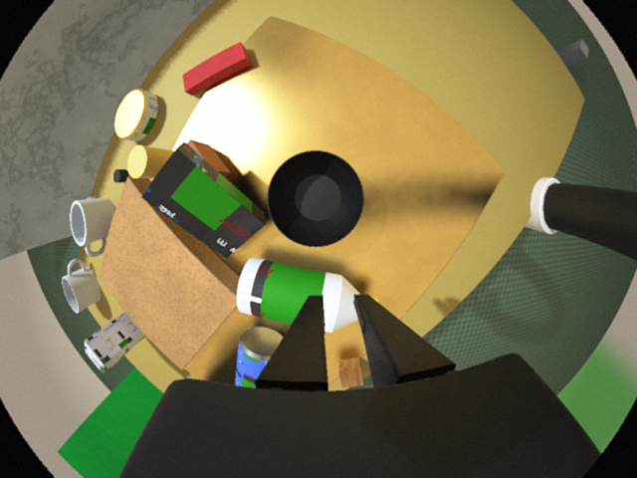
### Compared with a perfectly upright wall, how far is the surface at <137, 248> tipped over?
90 degrees

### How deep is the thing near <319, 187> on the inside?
37 millimeters

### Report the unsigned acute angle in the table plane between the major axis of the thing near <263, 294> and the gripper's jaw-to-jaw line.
10 degrees

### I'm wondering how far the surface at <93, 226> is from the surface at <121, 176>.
99 millimeters

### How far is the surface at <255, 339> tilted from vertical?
0 degrees

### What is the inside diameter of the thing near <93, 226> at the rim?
70 millimeters

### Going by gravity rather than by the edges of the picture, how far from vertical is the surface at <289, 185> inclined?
40 degrees

